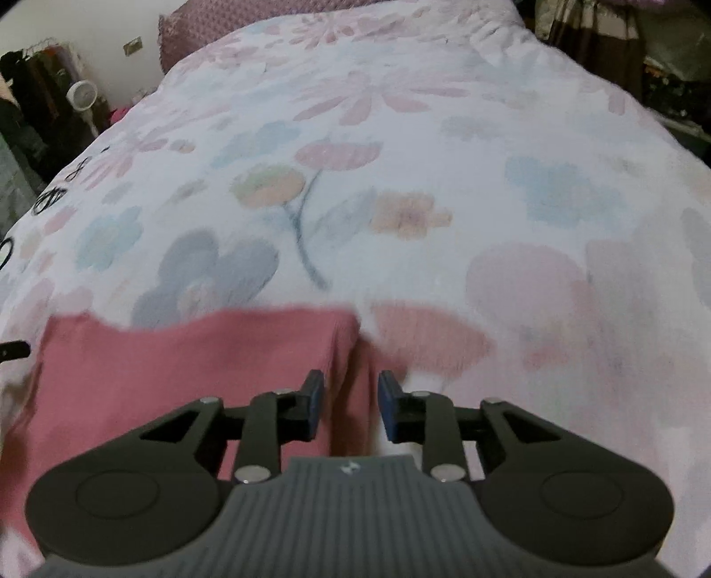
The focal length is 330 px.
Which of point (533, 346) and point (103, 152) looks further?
point (103, 152)

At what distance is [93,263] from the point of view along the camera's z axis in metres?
0.349

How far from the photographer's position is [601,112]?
1.262 ft

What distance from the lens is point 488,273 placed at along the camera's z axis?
23.7 centimetres

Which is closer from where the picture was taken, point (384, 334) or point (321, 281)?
point (384, 334)

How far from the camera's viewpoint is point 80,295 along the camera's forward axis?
0.315 meters

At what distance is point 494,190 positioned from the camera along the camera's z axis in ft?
0.963

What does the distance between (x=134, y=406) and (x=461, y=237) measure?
0.280 m

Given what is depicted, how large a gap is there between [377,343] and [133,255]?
1.042 feet

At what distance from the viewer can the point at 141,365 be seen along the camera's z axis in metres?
0.227

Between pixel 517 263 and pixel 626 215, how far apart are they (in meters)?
0.163

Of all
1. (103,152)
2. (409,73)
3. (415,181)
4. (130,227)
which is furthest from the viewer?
(103,152)

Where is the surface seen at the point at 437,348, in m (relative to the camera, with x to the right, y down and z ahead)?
(0.055, 0.032, 0.211)

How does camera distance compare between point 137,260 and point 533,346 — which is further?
point 137,260

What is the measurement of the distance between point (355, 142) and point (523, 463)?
1.347 feet

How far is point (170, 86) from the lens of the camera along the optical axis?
1.063 metres

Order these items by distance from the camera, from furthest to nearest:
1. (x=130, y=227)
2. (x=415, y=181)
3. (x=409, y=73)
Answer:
(x=409, y=73)
(x=130, y=227)
(x=415, y=181)

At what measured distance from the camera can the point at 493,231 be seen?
26.1 cm

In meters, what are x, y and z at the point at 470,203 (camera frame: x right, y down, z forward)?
(0.110, -0.090, 0.287)

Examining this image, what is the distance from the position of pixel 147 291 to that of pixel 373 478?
0.326 m

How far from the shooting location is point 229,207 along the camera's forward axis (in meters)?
0.345

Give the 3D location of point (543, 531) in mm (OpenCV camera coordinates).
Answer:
(31, 38, 37)

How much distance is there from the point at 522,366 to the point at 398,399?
0.134m
